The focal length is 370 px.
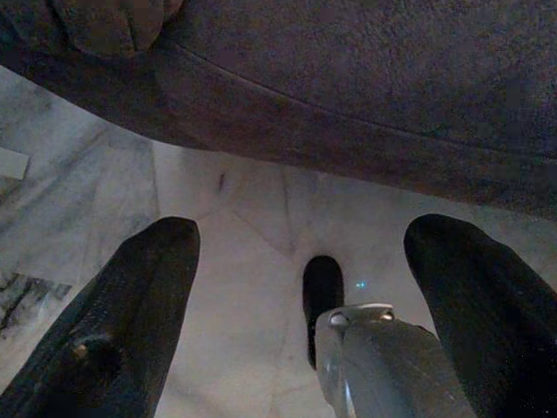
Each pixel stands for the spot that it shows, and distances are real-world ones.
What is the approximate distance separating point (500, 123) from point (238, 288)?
51.4 cm

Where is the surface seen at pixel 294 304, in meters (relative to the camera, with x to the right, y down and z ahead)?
(0.028, 0.170, 0.645)

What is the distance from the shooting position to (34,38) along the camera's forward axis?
19.6cm

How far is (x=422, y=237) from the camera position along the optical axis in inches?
3.76

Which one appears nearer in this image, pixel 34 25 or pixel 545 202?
pixel 34 25

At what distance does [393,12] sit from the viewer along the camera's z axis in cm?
21.1

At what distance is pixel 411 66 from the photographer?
8.69 inches

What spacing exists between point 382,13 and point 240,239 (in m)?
0.49

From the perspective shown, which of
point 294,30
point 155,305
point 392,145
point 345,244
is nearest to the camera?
point 155,305

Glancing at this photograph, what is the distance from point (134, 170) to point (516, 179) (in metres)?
0.61

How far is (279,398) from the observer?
0.63 m

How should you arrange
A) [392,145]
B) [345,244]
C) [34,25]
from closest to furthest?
[34,25] < [392,145] < [345,244]

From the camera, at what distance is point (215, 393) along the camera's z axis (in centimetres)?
64.0

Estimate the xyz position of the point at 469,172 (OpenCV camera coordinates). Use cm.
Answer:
(15.5, -2.9, 29.2)

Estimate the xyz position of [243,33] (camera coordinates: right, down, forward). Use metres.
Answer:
(-0.023, -0.112, 0.230)

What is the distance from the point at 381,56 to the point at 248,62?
0.282 ft

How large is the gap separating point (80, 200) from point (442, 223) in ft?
2.38

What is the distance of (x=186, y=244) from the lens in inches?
3.58

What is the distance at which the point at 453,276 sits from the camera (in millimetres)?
79

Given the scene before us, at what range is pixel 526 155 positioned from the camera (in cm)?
25.3

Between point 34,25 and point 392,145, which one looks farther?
point 392,145

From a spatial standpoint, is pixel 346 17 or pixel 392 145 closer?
pixel 346 17

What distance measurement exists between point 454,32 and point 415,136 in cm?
7.2
